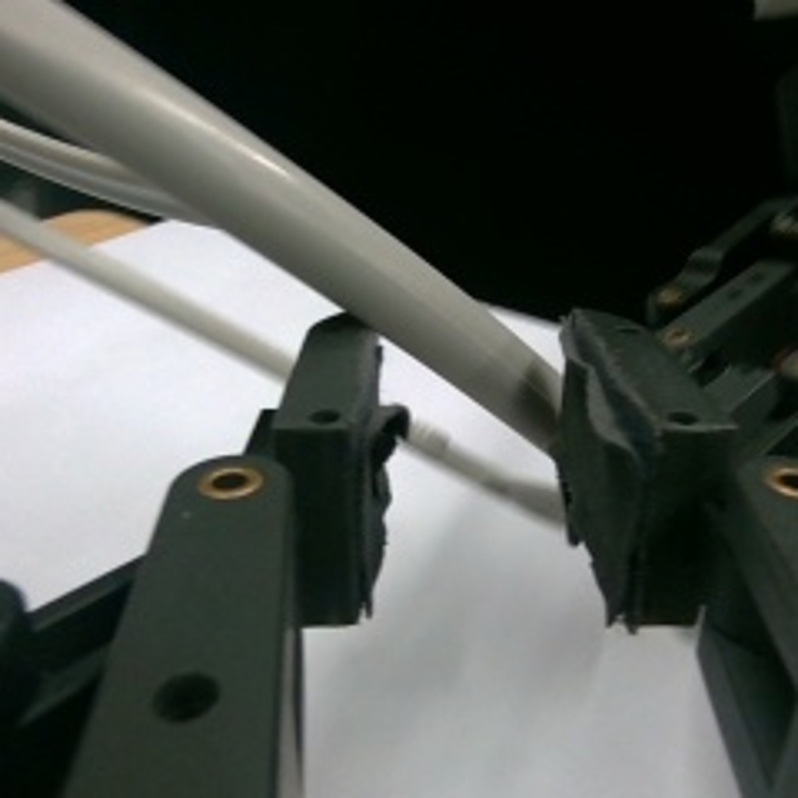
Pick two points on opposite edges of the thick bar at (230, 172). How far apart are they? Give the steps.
Real size ≈ 1.2 cm
Opposite edges: (204, 214), (255, 136)
Size in the image = sqrt((255 - 204)^2 + (214 - 136)^2) = 93 px
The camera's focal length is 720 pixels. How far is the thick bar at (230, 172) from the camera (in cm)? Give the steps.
Distance from the camera = focal length * real size / size in the image = 720 * 1.2 / 93 = 9.3 cm
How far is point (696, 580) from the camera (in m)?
0.091
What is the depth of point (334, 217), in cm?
10.5
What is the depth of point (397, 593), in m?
0.261
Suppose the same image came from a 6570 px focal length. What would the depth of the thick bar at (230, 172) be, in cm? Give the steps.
Distance from the camera = focal length * real size / size in the image = 6570 * 1.2 / 93 = 84.8 cm
